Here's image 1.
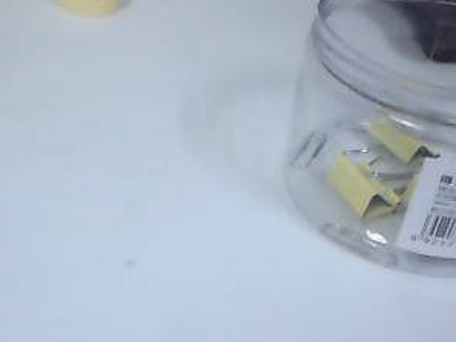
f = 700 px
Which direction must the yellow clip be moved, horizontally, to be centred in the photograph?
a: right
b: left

b

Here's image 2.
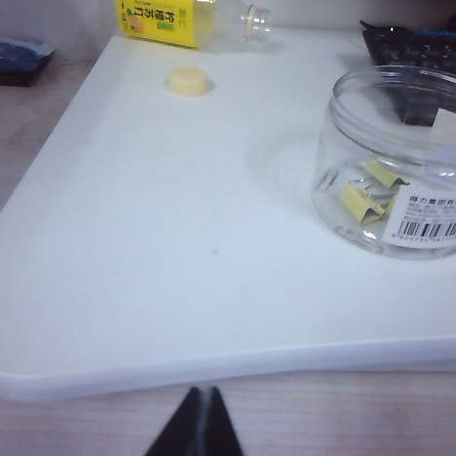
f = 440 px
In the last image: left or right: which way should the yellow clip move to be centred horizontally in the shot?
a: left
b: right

a

